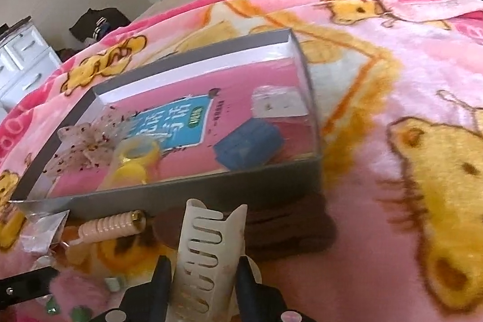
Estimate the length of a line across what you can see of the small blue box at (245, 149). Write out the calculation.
Actual size ≈ 4.7 cm
Endpoints: (223, 167), (277, 126)
Size in pixels = √((277 − 223)² + (167 − 126)²) = 68 px
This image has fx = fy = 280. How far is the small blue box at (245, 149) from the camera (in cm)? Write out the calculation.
Distance from the camera = focal length × actual size / size in pixels = 280 × 4.7 / 68 = 19.4 cm
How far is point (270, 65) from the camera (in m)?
0.29
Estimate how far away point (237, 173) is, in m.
0.15
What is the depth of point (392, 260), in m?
0.12
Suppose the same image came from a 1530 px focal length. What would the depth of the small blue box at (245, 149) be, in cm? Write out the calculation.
Distance from the camera = focal length × actual size / size in pixels = 1530 × 4.7 / 68 = 105.8 cm
